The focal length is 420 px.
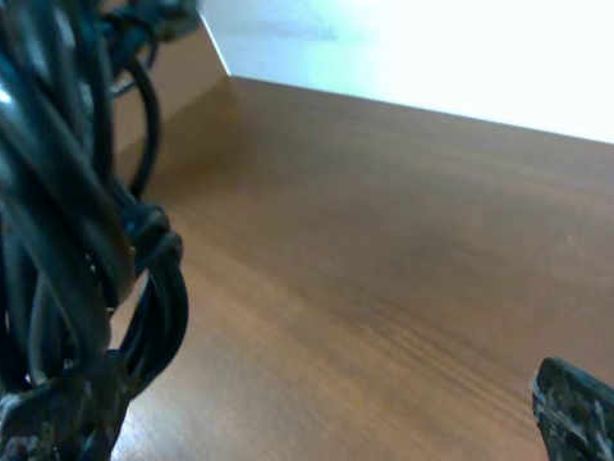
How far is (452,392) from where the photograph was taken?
393 mm

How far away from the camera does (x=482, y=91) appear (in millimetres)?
636

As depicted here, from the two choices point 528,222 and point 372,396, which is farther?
point 528,222

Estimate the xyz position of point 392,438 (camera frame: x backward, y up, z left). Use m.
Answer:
(-0.383, -0.195, -0.080)

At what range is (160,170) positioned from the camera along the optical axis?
34.12 inches

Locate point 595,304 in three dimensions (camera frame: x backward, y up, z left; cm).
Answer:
(-40.5, -7.6, -29.7)

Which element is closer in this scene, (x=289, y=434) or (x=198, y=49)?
(x=289, y=434)

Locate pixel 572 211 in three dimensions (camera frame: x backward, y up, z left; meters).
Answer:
(-0.490, 0.023, -0.329)

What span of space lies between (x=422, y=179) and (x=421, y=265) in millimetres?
162

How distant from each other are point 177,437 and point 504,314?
374mm

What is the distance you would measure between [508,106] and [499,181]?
0.476 ft

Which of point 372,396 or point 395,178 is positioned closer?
point 372,396

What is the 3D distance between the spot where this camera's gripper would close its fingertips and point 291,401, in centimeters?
37.5

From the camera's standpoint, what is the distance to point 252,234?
2.107ft

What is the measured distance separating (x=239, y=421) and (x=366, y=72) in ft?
2.068

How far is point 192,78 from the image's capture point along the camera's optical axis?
1.049 meters

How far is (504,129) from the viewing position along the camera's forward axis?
632 mm

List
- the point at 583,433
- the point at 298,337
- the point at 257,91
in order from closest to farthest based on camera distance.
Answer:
the point at 583,433
the point at 298,337
the point at 257,91

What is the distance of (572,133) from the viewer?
1.900ft

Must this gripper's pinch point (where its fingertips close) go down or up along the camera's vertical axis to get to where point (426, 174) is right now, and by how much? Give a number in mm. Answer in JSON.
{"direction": "up", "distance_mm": 119}

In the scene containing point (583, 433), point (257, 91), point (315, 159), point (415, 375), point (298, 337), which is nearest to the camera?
point (583, 433)

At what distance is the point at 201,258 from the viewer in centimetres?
64.3

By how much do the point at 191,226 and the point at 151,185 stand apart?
0.194 m

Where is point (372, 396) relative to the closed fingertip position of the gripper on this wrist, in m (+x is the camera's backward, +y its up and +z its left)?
(-0.321, -0.133, -0.061)

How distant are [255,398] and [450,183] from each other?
1.273 ft

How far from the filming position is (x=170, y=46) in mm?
984

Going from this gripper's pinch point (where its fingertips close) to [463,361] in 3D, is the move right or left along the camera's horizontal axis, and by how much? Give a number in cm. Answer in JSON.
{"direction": "right", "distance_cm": 15.2}
